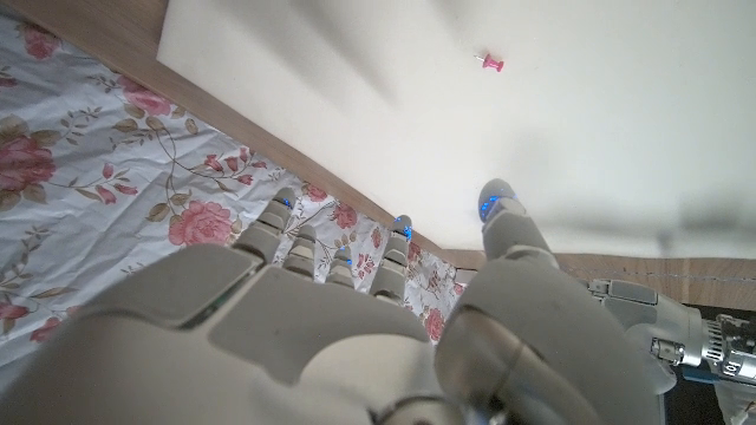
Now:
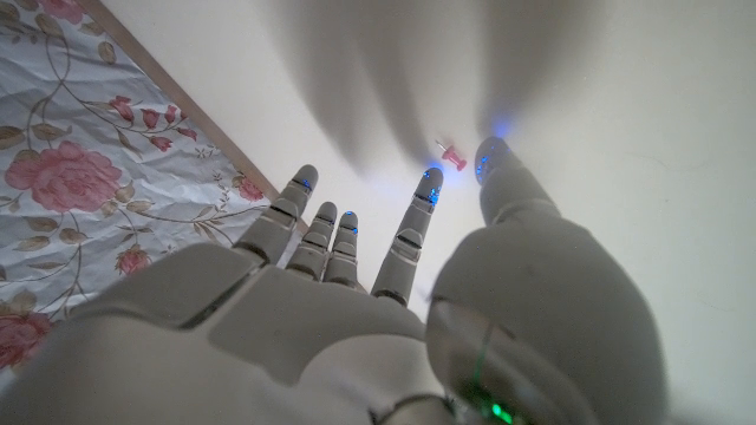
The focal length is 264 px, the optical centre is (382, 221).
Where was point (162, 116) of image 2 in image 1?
[239, 158]
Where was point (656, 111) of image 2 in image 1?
out of view
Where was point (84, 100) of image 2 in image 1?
[190, 168]
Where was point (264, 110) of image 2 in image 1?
[326, 107]
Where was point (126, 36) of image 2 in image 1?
[204, 105]
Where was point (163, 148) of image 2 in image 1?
[248, 182]
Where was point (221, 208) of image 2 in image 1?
[301, 215]
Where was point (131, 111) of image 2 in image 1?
[219, 163]
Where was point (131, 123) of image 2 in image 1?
[222, 172]
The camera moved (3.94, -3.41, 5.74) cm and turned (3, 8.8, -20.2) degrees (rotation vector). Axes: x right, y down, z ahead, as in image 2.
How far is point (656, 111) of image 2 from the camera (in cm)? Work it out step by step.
Same point in image 1: out of view, so can't triangulate
Depth ≈ 9.3 cm
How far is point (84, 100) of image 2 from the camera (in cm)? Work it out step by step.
Same point in image 1: (190, 168)
Lens distortion: small, but non-square pixels can throw off triangulation
Depth ≈ 32.3 cm
